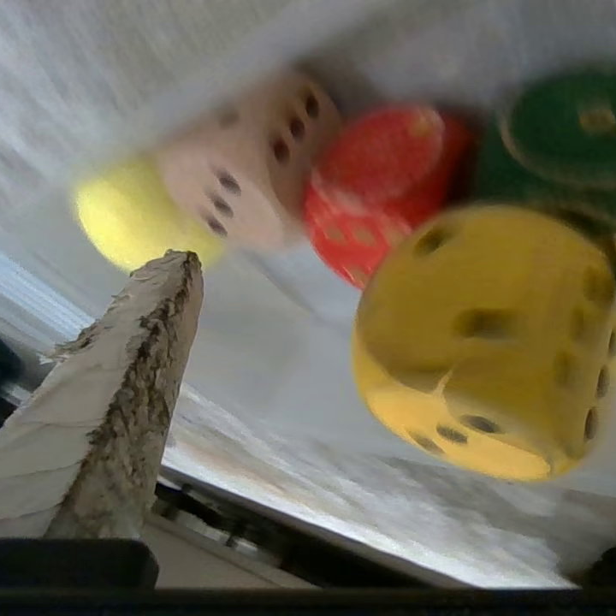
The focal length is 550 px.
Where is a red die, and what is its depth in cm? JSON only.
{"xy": [385, 169], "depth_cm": 16.1}
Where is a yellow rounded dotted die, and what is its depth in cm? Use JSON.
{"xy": [134, 223], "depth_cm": 21.9}
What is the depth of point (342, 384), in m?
0.445
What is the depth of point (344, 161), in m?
0.168
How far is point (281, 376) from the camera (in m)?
0.486
